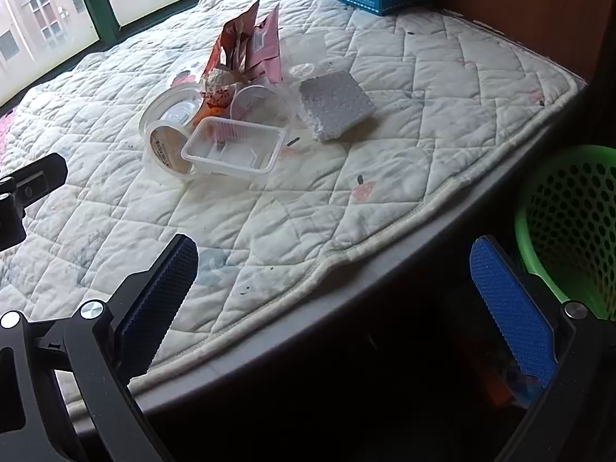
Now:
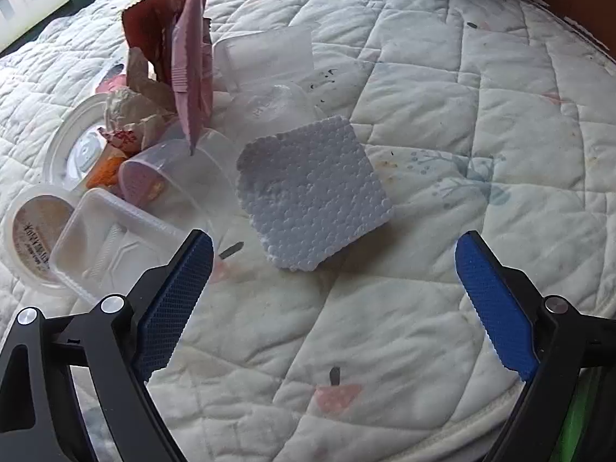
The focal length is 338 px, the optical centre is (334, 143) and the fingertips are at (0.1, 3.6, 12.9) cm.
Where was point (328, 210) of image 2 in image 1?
[345, 106]
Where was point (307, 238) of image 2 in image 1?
[337, 118]
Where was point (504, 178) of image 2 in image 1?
[431, 96]
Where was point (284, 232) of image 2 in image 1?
[325, 116]
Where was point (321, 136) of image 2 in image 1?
[337, 77]
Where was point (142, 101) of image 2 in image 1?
[229, 76]
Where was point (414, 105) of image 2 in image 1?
[379, 72]
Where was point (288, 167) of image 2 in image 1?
[323, 90]
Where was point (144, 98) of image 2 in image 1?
[230, 74]
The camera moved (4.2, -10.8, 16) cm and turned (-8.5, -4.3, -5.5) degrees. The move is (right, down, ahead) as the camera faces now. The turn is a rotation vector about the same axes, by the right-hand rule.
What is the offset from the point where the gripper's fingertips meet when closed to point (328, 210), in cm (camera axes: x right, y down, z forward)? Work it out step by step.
Same point in image 1: (345, 106)
Lens distortion: small
Corrected for the turn = (345, 106) rotated by (8.5, 4.3, 5.5) degrees = (377, 56)
Parallax in y = 56 - 210 = -154 px
Pixels from centre = 56 - 143 = -87 px
Depth = (focal length × move down - pixels from centre × move ahead) / parallax = (338 × (-10.8) - (-87) × 16) / (-154) = (-3650.4 - (-1392)) / (-154) = -2258.4 / (-154) = 14.7 cm
Right of the camera = (x - centre x) × depth / focal length = (328 - 334) × 14.7 / 338 = -0.3 cm
Down from the camera = (y - centre y) × depth / focal length = (210 - 143) × 14.7 / 338 = 2.9 cm
Offset = (right, down, depth) - fingertips = (-0.3, 2.9, 14.7) - (0.1, 3.6, 12.9) = (-0.4, -0.7, 1.8) cm
Is that point where the fingertips would close? no
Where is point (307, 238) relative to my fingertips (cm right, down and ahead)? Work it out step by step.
Same point in image 1: (337, 118)
Lens distortion: small
Corrected for the turn = (337, 118) rotated by (8.5, 4.3, 5.5) degrees = (368, 68)
Parallax in y = 68 - 238 = -170 px
Pixels from centre = 68 - 143 = -75 px
Depth = (focal length × move down - pixels from centre × move ahead) / parallax = (338 × (-10.8) - (-75) × 16) / (-170) = (-3650.4 - (-1200)) / (-170) = -2450.4 / (-170) = 14.4 cm
Right of the camera ≈ -1.2 cm
Down from the camera ≈ 4.2 cm
Offset = (right, down, depth) - fingertips = (-1.2, 4.2, 14.4) - (0.1, 3.6, 12.9) = (-1.3, 0.6, 1.5) cm
Is that point where the fingertips would close? maybe
